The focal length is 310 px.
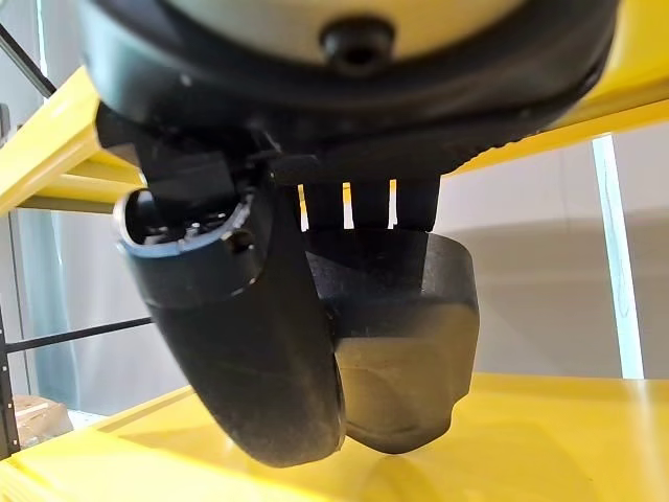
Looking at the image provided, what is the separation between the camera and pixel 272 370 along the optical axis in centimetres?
6.8

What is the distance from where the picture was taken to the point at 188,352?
0.215ft

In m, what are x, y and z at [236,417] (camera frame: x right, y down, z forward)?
(-0.023, 0.037, 0.076)

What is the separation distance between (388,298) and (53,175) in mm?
367

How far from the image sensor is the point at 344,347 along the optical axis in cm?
8.9

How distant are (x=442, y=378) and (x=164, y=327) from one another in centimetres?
8.4

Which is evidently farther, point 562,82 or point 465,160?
point 465,160

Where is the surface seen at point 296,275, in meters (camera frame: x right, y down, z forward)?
(-0.008, 0.003, 0.067)

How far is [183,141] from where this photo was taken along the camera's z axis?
2.22 inches

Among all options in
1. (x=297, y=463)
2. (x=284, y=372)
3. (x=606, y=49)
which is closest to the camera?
(x=606, y=49)

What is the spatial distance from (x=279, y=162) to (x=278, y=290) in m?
0.03

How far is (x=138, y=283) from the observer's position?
61 mm

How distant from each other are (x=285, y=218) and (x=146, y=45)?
3.5cm

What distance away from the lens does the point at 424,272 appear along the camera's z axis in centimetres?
9.7

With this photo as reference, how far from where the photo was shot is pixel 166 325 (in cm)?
6.3

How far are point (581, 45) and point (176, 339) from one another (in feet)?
0.27

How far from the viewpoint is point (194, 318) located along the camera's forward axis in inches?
2.39

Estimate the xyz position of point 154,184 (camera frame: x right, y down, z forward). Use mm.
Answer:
(-33, -14, 59)

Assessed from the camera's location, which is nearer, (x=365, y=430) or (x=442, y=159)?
(x=442, y=159)

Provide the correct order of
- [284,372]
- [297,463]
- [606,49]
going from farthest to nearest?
[297,463]
[284,372]
[606,49]

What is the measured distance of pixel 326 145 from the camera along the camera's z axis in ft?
0.19

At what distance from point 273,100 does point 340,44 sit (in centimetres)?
1.3
